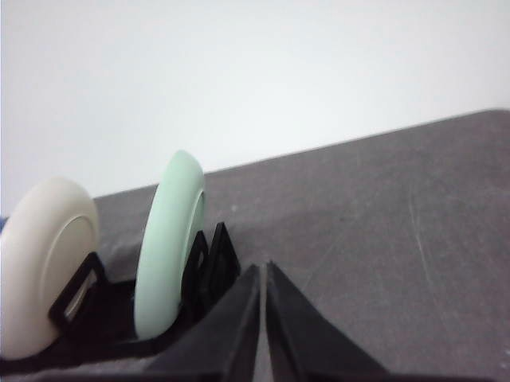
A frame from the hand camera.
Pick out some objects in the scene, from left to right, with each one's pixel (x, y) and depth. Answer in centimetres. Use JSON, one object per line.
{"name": "cream white plate", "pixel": [52, 230], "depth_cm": 36.0}
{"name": "mint green plate", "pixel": [175, 217], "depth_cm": 30.8}

